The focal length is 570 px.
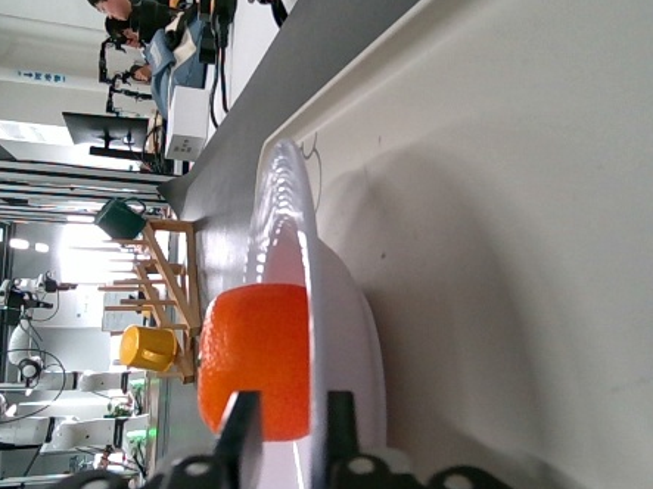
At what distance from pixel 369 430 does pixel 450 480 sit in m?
0.057

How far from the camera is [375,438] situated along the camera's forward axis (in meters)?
0.167

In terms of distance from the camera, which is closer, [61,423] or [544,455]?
[544,455]

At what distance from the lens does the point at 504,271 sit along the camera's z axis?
0.148 m

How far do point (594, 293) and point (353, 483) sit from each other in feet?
0.206

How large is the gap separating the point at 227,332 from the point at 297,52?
247 millimetres

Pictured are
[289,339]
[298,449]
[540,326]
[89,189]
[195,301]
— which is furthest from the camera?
[89,189]

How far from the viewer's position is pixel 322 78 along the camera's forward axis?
33.0cm

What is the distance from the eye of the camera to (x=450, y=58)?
0.597 feet

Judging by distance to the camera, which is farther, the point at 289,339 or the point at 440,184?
the point at 289,339

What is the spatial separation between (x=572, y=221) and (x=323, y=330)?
0.071 meters

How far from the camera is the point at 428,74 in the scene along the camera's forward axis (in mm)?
196

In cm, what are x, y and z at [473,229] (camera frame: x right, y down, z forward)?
(4.2, -0.4, 16.4)

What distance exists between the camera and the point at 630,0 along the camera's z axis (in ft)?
0.375

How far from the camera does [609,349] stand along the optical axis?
0.114 m

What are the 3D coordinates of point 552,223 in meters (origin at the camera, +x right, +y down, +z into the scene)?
(0.052, -0.005, 0.133)

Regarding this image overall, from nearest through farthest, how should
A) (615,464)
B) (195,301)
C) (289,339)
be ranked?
(615,464) → (289,339) → (195,301)

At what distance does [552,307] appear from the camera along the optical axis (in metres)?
0.131

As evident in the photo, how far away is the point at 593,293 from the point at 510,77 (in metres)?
0.064

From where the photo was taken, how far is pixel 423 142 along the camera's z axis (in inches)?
7.76

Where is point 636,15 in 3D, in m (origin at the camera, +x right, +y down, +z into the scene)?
(0.062, -0.046, 0.112)

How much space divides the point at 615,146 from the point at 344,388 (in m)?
0.095

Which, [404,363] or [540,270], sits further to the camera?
[404,363]
